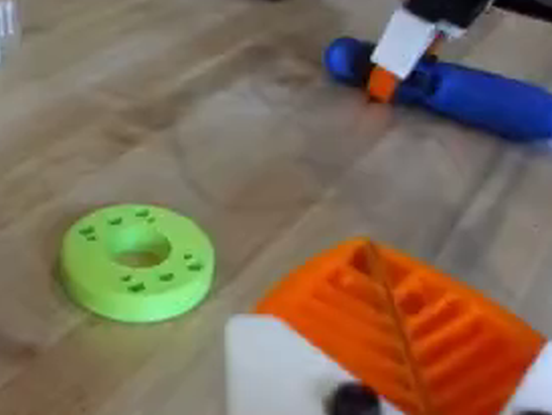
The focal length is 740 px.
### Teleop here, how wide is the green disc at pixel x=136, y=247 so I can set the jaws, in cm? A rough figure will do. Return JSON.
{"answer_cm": 8}

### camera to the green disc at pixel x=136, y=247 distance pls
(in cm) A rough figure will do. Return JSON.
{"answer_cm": 43}

